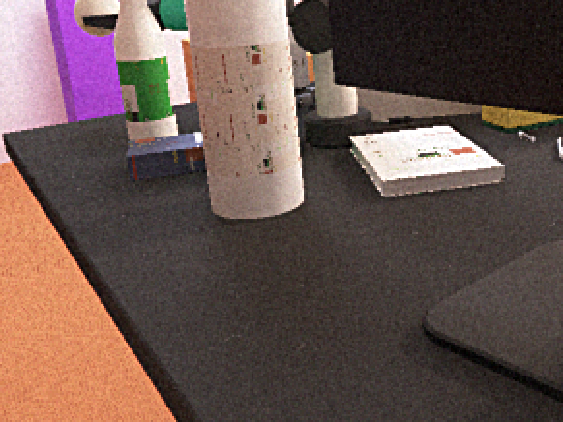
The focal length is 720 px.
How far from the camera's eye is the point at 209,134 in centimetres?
65.5

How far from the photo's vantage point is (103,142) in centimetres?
100.6

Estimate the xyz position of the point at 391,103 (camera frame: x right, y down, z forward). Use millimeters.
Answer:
(149, -147, 966)

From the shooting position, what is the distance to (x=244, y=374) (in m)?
0.43

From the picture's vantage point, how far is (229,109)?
24.92 inches

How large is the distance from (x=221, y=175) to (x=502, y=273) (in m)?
0.28

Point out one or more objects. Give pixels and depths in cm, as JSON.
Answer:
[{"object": "bottle", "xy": [142, 60], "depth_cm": 88.9}, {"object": "book", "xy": [424, 161], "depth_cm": 71.9}, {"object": "ball", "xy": [95, 8], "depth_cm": 107.8}]

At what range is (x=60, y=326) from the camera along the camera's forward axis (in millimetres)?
2149

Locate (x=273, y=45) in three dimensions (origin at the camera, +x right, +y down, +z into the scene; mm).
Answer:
(-7, -144, 624)

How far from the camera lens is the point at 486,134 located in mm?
856

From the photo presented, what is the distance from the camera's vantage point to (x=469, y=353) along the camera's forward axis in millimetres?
403

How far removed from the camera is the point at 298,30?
0.84 metres
